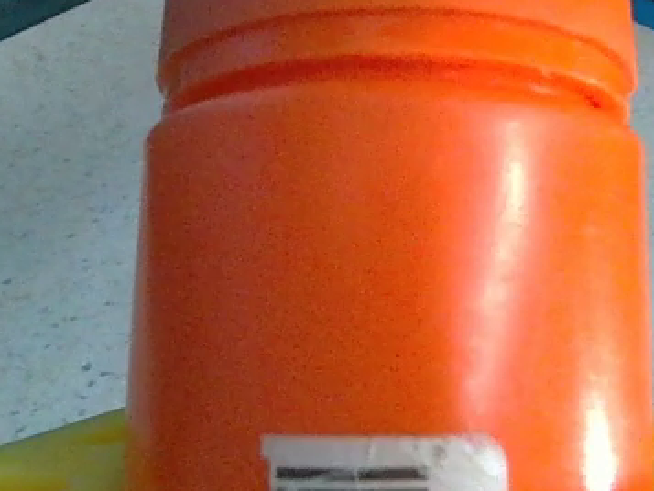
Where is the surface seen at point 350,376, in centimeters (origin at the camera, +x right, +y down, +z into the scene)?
(0.2, 0.9, 5.2)

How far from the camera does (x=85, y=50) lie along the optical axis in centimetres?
50.8

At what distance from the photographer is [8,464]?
2.89 inches

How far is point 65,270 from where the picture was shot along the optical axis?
1.258 ft

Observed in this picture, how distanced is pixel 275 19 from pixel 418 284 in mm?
23

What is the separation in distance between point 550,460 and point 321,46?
3.5 centimetres

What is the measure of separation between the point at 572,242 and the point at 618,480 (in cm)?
1.9

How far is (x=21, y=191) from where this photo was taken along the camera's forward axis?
417 millimetres

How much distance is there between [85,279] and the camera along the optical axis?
38.1cm

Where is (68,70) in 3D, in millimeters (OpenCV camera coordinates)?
(-178, -121, 493)

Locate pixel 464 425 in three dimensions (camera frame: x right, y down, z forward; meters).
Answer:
(0.010, 0.013, 0.051)

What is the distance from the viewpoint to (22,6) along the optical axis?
51.1cm

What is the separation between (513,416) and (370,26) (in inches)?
1.22

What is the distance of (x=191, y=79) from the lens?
0.198 ft

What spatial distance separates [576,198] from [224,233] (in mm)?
27

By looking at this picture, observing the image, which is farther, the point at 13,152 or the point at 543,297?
the point at 13,152

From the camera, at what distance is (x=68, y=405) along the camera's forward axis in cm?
33.5

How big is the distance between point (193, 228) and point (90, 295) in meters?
0.336

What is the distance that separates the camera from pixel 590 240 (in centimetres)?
5.5

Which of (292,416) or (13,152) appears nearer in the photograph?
(292,416)

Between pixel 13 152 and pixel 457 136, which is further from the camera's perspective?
pixel 13 152
